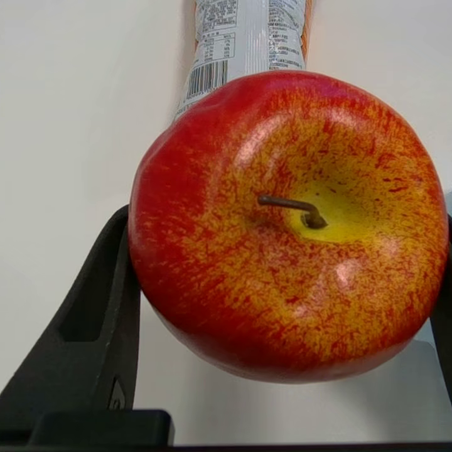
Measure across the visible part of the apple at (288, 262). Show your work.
True size ≈ 6.7 cm
Endpoints: (288, 70), (288, 378)
Size in the image = 378 − 70 = 308 px
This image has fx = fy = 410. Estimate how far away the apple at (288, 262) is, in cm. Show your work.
Depth = focal length × true size ÷ size in the image = 410 × 6.7 ÷ 308 = 8.9 cm
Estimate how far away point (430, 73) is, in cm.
29.5
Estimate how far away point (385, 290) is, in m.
0.08
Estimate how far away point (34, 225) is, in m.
0.25
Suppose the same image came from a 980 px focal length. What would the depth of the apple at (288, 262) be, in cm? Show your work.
Depth = focal length × true size ÷ size in the image = 980 × 6.7 ÷ 308 = 21.3 cm
